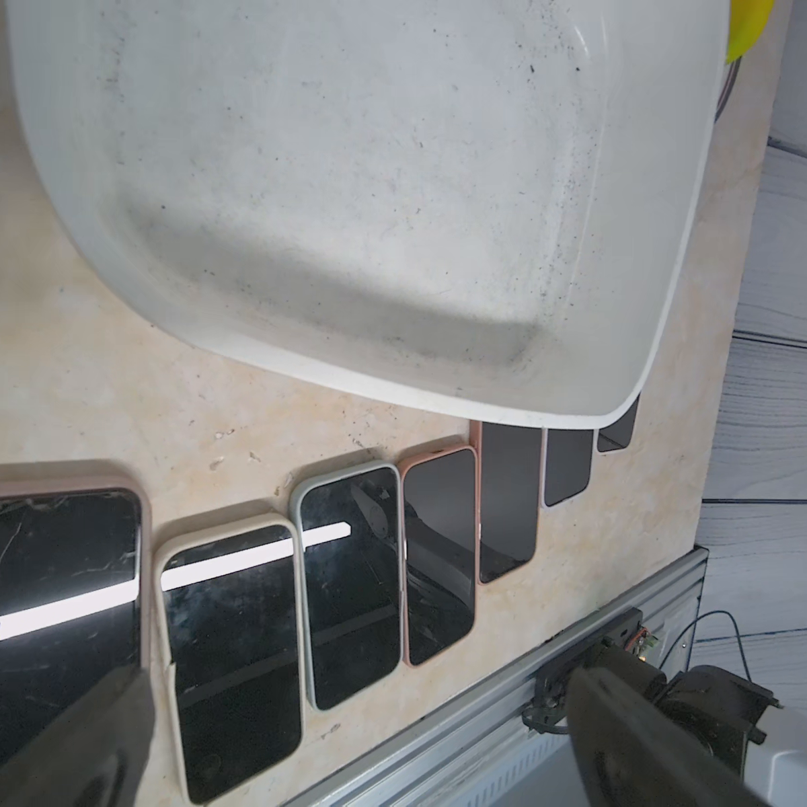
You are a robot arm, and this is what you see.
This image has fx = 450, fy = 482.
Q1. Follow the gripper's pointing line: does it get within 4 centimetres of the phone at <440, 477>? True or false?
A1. false

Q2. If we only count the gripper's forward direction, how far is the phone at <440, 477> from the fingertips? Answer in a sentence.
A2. The forward offset of the phone at <440, 477> from the gripper's fingertips along the gripper's axis is 0.199 metres.

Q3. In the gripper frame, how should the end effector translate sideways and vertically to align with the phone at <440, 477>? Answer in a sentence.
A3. The alignment correction needed for the phone at <440, 477> in the gripper's own frame is 0.067 metres right and 0.083 metres down.

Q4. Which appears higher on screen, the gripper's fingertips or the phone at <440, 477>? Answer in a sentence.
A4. In the 2D image, the phone at <440, 477> appears higher than the gripper's fingertips.

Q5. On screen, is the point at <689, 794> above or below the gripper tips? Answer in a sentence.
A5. In the camera image, the point at <689, 794> is below the gripper tips.

